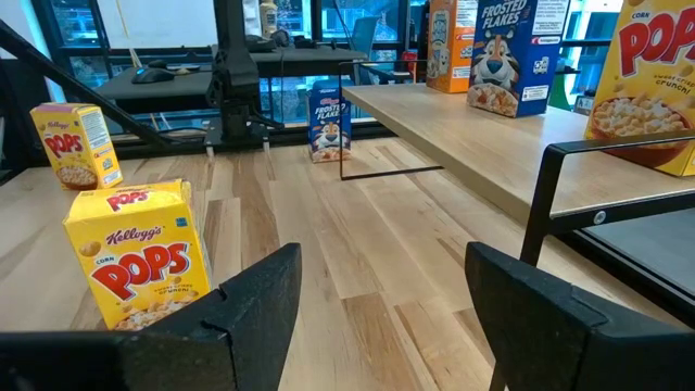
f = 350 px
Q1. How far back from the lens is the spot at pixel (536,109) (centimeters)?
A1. about 34.8 centimeters

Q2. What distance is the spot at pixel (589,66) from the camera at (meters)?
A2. about 3.135 meters

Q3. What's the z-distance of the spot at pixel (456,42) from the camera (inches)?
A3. about 17.1 inches

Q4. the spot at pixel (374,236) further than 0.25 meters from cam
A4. yes

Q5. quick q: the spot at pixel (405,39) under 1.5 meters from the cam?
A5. no

